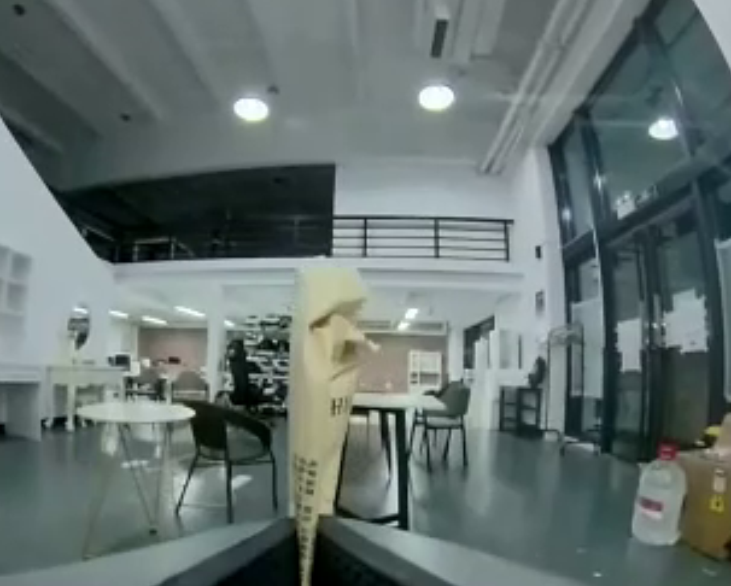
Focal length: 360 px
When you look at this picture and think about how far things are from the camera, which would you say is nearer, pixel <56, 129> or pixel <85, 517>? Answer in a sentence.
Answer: Pixel <56, 129> and pixel <85, 517> differ in depth, and the closer of them is pixel <85, 517>.
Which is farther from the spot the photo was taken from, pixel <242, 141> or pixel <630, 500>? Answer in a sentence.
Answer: Between pixel <630, 500> and pixel <242, 141>, the one that lies farther from the camera is pixel <242, 141>.
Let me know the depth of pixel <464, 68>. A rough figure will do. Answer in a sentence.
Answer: The range from the camera to pixel <464, 68> is 535 centimetres.
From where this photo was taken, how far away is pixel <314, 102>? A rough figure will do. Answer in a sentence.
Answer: The distance between the lens and pixel <314, 102> is 679 centimetres.
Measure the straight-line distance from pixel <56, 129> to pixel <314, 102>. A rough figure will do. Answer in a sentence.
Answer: The actual distance between pixel <56, 129> and pixel <314, 102> is close to 585 centimetres.
